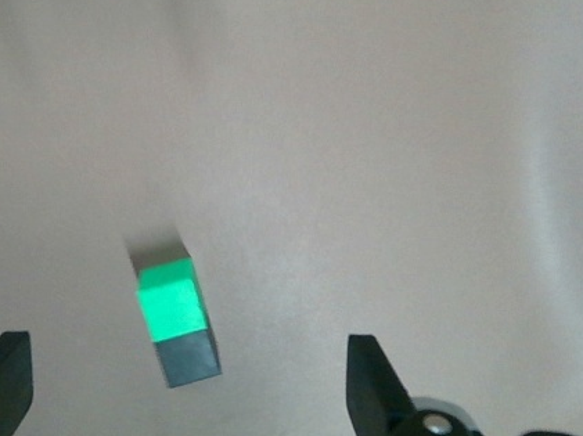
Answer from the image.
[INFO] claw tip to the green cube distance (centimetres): 13.9
